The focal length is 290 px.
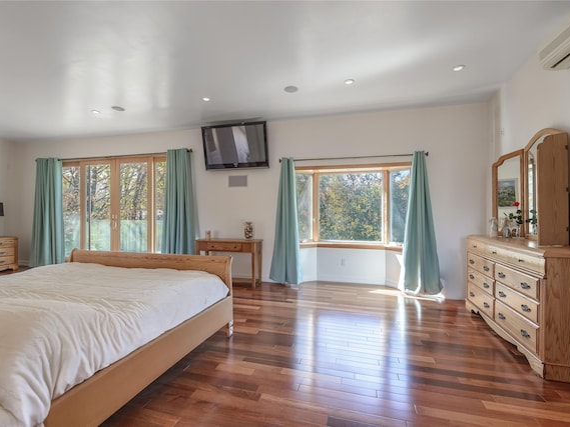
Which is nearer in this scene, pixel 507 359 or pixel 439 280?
pixel 507 359

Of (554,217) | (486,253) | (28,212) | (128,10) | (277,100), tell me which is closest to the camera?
(128,10)

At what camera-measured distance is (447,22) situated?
232cm

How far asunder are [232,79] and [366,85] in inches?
60.4

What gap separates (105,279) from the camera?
2331 millimetres

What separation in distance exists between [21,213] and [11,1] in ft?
17.7

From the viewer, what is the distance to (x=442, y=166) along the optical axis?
13.5 feet

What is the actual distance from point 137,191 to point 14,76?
8.34 feet

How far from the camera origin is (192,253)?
4793 millimetres

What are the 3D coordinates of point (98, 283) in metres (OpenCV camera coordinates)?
(-1.46, 0.55, 2.19)

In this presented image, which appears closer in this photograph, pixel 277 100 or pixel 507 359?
pixel 507 359

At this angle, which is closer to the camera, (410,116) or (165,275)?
(165,275)

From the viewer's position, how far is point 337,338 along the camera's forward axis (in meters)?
2.70

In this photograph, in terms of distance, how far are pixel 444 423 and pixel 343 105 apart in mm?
3584

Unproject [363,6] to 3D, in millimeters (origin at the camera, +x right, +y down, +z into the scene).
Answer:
(555, -1484, 2104)

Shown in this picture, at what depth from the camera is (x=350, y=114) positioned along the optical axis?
4416 mm

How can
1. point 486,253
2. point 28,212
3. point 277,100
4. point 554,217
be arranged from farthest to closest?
point 28,212
point 277,100
point 486,253
point 554,217

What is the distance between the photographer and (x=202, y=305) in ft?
7.50

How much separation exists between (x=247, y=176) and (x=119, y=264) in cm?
247

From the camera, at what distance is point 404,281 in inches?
162

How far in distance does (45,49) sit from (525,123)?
4.71 m

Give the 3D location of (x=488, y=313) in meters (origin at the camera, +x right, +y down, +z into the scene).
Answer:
(1.97, 0.97, 2.92)

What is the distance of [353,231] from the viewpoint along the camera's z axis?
4964 millimetres
